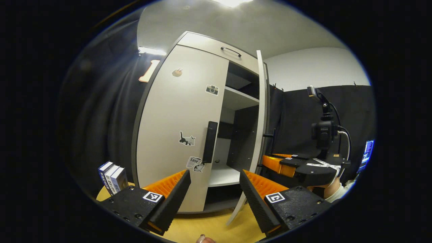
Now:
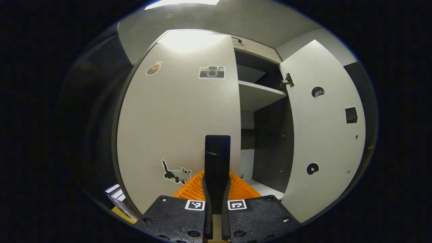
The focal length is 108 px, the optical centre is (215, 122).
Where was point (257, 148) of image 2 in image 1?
[233, 139]
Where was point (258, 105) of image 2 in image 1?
[239, 106]
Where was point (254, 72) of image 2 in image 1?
[243, 81]
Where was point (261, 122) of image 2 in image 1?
[239, 119]
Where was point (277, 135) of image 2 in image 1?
[249, 130]
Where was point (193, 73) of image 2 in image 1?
[204, 81]
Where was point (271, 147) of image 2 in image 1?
[243, 139]
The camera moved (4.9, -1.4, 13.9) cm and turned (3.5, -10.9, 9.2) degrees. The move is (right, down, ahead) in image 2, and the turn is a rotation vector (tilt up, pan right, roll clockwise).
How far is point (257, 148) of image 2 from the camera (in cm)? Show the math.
Match in image 1: (233, 139)
Lens distortion: too large to triangulate
Estimated depth: about 53.0 cm
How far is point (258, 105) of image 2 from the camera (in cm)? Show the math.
Match in image 1: (239, 106)
Lens distortion: small
Without the rotation = (239, 106) rotated by (-3.5, 10.9, -9.2) degrees = (259, 106)
Disparity in x = 259 - 258 = 1 px, too small to triangulate
Estimated depth: about 46.1 cm
